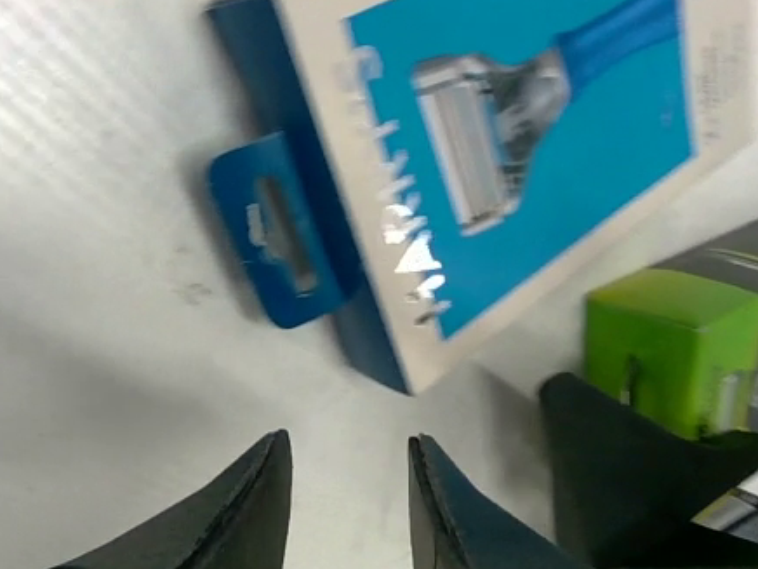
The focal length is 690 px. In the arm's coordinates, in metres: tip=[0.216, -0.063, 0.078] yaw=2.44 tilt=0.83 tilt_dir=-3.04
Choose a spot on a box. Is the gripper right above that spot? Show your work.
Box: pixel (477, 112)
Spot straight below the gripper: (224, 364)
Offset right in the image ≈ 0.061 m
Offset up in the image ≈ 0.069 m
Image right, in the arm's axes = (cos(yaw), sin(yaw)) = (cos(2.44), sin(2.44)) = (-0.764, 0.645)
Image up, in the arm's axes = (-sin(yaw), cos(yaw)) = (-0.645, -0.764)
Move = offset right · image right + offset up · image up = 0.061 · (-0.764, 0.645) + 0.069 · (-0.645, -0.764) = (-0.091, -0.013) m
Goal = tip + move = (0.216, -0.063) + (-0.091, -0.013) = (0.125, -0.076) m
Length of the move = √((-0.091)² + (-0.013)²) = 0.092 m
Lined up (within 0.02 m)? 0.092 ≥ 0.02, so no
